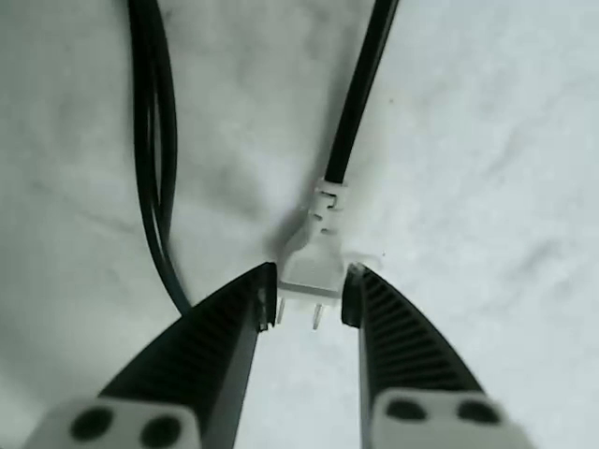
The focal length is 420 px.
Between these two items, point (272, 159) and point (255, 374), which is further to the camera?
point (255, 374)

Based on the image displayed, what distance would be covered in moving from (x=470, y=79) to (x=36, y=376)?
0.647ft

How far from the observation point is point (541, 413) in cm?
17.1

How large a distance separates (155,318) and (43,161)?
0.067 m

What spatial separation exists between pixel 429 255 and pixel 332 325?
4.4 centimetres

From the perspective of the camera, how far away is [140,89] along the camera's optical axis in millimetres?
111

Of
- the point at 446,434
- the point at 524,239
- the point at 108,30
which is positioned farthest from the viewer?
the point at 524,239

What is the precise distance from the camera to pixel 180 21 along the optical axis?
0.105 m

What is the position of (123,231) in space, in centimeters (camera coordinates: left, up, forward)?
(5.6, -0.4, 13.9)

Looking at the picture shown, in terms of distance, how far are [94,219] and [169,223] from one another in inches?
1.01

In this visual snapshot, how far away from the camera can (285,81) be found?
4.38 inches

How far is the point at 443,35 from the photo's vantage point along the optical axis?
4.07 inches

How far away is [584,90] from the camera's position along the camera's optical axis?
0.354ft

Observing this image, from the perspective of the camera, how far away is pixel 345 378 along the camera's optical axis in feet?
0.553

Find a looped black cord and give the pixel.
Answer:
(149, 141)

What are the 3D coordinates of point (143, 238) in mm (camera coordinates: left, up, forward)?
(50, -6, 140)

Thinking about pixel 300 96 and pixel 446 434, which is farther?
pixel 300 96

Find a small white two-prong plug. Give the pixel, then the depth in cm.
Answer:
[311, 262], 12.6 cm

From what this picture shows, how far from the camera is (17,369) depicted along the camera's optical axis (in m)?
0.178
